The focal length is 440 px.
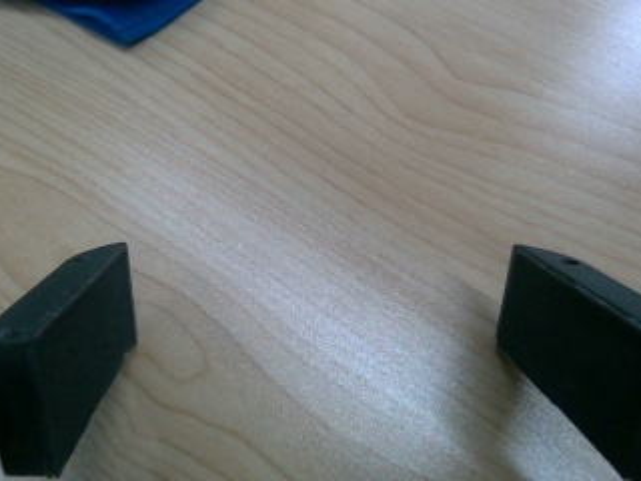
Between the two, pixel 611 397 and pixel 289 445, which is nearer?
pixel 611 397

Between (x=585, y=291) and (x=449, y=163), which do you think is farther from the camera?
(x=449, y=163)

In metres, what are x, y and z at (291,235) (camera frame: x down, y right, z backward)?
(-0.001, -0.008, -0.113)

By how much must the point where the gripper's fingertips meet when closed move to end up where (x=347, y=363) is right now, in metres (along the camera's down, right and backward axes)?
(0.021, 0.008, 0.014)

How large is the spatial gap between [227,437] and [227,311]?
0.028 metres

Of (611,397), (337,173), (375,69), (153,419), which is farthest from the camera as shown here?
(375,69)

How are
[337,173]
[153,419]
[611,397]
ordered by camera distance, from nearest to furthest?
[611,397]
[153,419]
[337,173]

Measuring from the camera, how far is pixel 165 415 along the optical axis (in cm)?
9.0

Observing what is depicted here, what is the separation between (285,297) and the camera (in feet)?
0.344

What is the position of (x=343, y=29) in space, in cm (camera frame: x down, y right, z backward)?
(-7.3, 0.8, -15.2)

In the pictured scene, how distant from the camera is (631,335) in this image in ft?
0.215

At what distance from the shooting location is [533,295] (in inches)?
3.27

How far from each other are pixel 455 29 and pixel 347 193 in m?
0.081

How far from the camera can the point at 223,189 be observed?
118mm

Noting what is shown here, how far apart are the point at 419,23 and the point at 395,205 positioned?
3.06 inches

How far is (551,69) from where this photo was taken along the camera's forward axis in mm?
150

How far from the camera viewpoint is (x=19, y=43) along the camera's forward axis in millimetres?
139

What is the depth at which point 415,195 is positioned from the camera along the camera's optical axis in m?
0.122

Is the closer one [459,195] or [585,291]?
[585,291]

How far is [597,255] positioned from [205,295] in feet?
0.328

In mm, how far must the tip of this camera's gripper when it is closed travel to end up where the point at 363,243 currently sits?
14

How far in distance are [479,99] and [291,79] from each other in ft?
0.194

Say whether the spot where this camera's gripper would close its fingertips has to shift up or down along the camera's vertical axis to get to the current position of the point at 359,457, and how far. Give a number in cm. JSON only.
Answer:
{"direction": "down", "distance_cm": 3.8}

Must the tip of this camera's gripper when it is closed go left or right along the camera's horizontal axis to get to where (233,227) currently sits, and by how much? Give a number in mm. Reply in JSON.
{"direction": "left", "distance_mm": 20}

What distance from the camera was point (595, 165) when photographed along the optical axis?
132 mm

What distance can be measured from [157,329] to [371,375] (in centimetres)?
5.0

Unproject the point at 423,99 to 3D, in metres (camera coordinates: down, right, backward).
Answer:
(-0.044, 0.032, -0.139)
